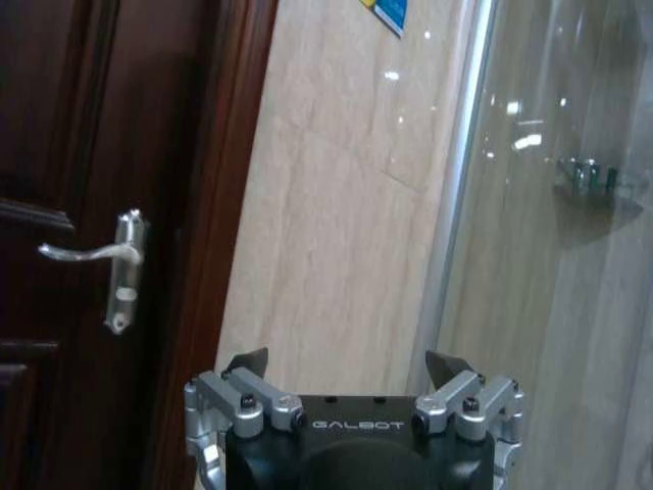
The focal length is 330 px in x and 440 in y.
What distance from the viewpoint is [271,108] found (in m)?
0.517

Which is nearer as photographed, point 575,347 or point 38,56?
point 38,56

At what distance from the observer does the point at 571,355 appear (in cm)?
56.7

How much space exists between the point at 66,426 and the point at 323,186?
1.523 ft

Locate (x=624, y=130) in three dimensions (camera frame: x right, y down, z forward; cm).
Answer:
(51.1, -15.2, 57.5)

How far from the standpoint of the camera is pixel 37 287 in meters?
0.440

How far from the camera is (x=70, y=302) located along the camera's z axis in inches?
18.13

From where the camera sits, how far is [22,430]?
44.3 cm

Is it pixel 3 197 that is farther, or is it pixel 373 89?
pixel 373 89

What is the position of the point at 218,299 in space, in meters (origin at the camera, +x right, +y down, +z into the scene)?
(-0.162, 0.057, 0.480)

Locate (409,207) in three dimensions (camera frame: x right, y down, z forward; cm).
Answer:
(16.3, -6.1, 68.8)

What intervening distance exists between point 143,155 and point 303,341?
0.335 meters

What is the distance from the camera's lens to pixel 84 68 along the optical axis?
1.476ft

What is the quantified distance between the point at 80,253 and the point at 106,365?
129mm

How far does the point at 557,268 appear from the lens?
1.992 ft

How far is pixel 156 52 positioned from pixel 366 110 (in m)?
0.347

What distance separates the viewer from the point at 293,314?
0.565 m

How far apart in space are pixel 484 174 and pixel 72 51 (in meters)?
0.759

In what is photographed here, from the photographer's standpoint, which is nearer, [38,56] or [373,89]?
[38,56]

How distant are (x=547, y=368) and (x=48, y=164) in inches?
32.07

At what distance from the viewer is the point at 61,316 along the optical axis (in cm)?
45.6
